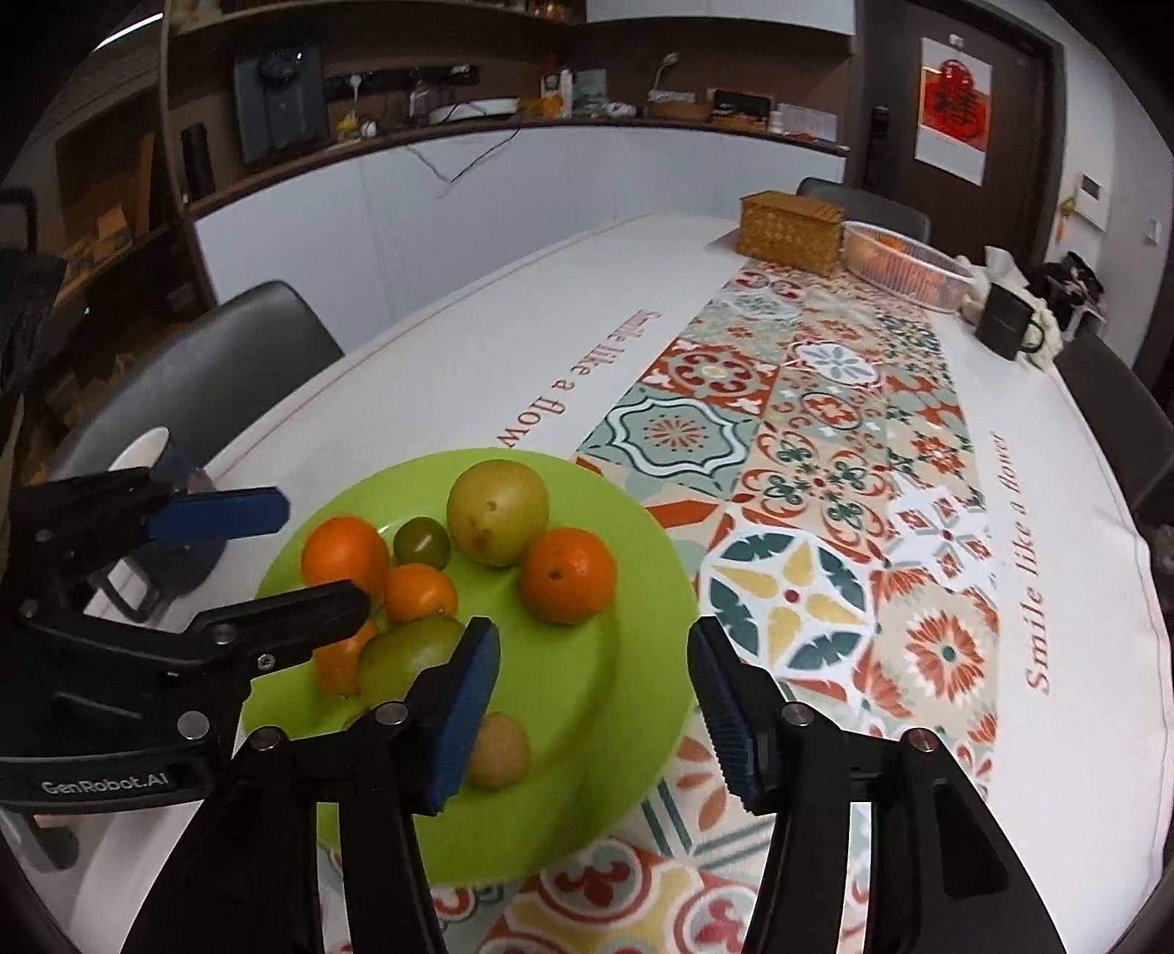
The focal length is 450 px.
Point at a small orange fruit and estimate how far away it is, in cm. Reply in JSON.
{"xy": [569, 568], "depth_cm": 17.9}
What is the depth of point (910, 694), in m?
0.166
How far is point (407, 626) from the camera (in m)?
0.149
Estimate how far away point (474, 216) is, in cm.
101.9
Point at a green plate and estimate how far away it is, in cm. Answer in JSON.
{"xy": [601, 693], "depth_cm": 17.1}
